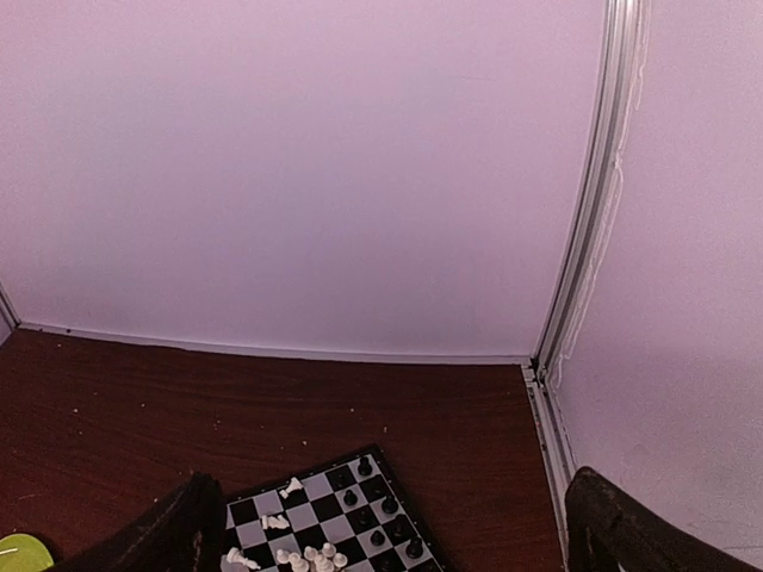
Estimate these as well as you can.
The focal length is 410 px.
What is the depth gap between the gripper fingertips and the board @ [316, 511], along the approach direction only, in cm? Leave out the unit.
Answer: 21.3
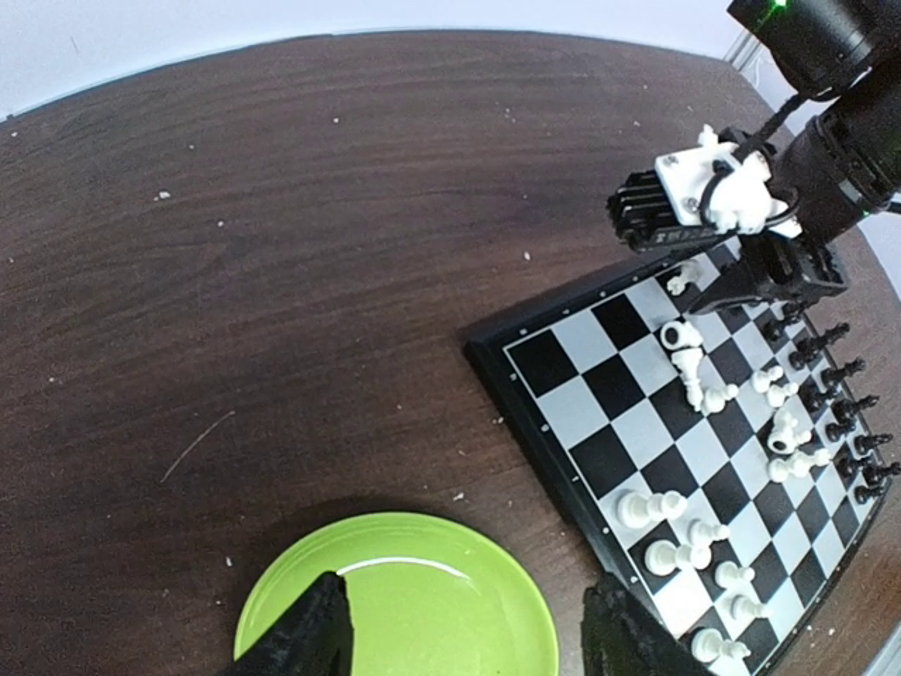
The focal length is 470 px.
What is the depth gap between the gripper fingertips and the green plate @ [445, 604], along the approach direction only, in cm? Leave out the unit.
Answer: 7.5
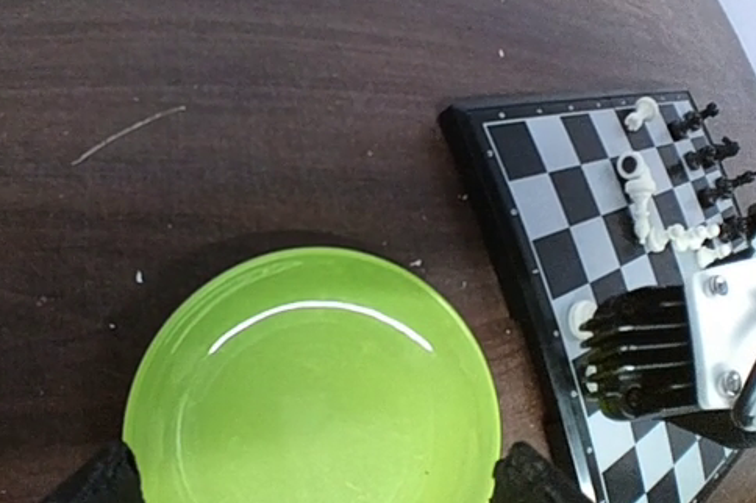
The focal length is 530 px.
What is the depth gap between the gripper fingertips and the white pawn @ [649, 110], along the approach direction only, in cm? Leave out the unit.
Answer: 24.5
